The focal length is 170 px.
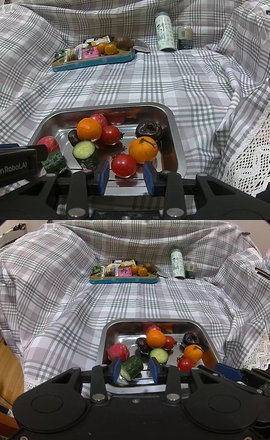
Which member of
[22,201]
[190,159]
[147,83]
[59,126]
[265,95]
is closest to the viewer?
[22,201]

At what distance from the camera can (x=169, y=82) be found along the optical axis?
397mm

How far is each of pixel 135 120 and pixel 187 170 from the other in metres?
0.134

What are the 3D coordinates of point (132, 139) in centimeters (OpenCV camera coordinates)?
(-0.5, 5.0, 28.9)

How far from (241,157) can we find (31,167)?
208mm

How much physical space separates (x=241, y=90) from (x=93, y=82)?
37.4 cm

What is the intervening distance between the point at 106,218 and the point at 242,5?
0.674 metres

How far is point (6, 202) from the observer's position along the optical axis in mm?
45

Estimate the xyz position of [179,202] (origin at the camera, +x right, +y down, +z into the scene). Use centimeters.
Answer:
(1.9, 3.8, 6.1)

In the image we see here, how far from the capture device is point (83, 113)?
318 mm

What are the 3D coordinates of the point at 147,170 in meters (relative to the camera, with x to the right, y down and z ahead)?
(0.009, 0.044, 0.118)

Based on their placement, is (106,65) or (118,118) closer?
(118,118)

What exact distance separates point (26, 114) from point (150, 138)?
10.98 inches

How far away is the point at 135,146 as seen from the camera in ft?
0.777

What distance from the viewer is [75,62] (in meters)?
0.527

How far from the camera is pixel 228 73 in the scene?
0.360 m

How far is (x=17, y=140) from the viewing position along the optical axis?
253mm

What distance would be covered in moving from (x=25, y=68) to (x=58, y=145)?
40.7 cm

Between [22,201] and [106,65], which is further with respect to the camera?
[106,65]

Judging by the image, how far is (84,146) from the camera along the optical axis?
0.234 m

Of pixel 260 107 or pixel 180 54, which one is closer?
pixel 260 107

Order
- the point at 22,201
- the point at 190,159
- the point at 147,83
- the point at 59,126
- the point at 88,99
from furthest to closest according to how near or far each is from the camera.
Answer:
the point at 147,83 → the point at 88,99 → the point at 59,126 → the point at 190,159 → the point at 22,201

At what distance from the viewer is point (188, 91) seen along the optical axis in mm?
359
